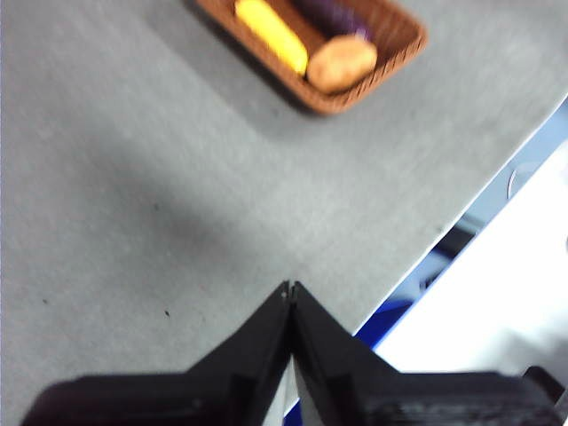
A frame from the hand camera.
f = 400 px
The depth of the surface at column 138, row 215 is 45.9 centimetres.
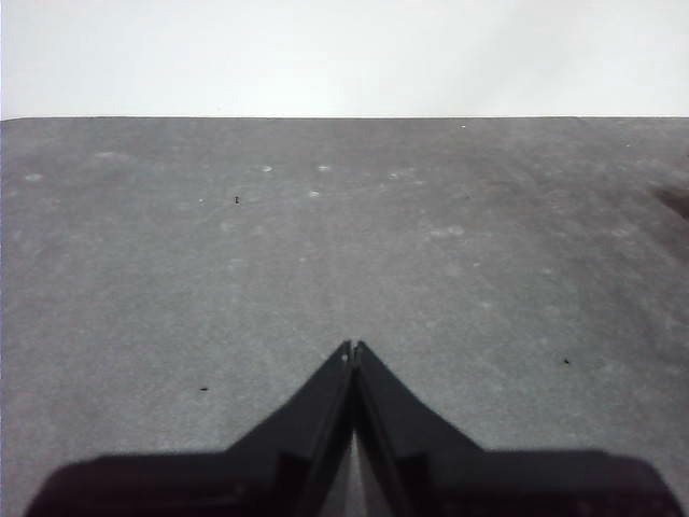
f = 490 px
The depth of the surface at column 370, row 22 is 66.1 centimetres.
